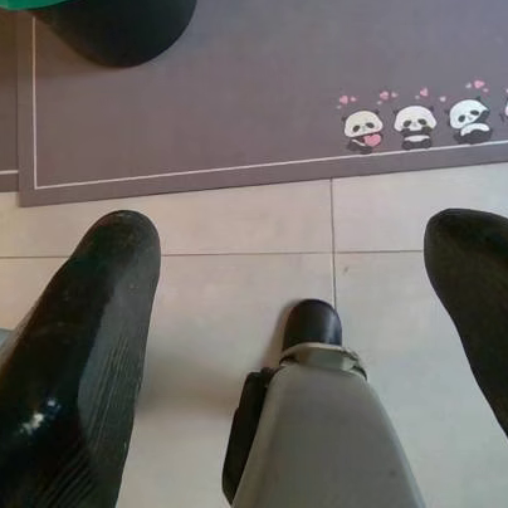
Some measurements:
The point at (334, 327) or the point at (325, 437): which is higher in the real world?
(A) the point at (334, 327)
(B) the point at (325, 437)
B
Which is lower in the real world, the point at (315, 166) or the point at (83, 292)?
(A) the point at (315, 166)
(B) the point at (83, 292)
A
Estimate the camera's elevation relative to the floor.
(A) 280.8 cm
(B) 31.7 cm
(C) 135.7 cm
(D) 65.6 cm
D
